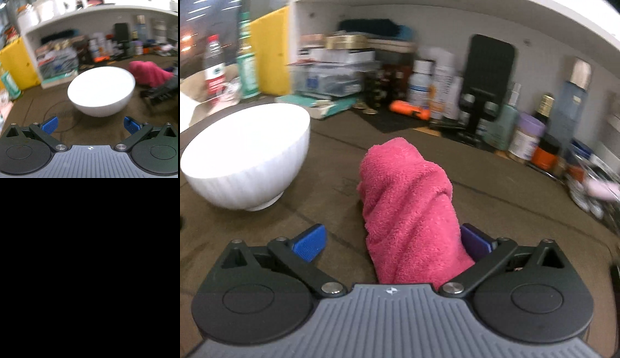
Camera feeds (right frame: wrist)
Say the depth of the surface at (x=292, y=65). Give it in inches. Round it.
about 13 inches
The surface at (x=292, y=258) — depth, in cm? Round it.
about 7 centimeters
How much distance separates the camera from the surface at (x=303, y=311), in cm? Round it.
about 5 centimeters
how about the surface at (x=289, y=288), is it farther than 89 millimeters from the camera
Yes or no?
no
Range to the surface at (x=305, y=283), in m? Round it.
about 0.06 meters
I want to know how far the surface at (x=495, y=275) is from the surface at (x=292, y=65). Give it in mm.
about 452 millimeters
